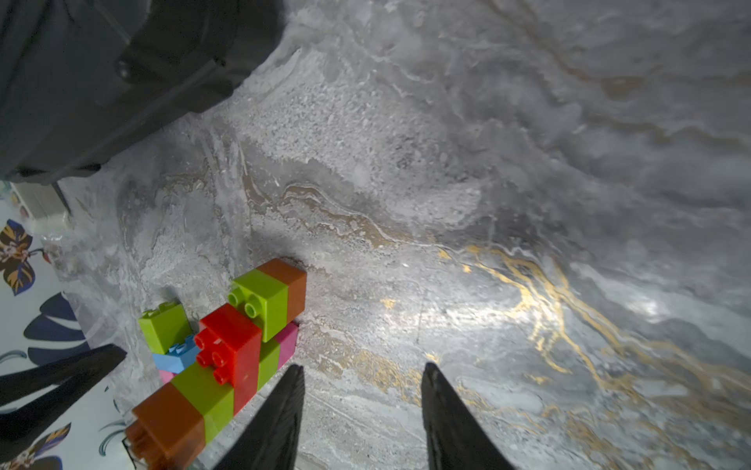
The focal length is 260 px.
1. fingers -> the lime green brick seen at (x=209, y=397): lateral, vertical, depth, in cm? Return JSON. Use signs: + is right and up and forward.
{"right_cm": -9.0, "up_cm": -6.0, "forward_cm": 3.2}
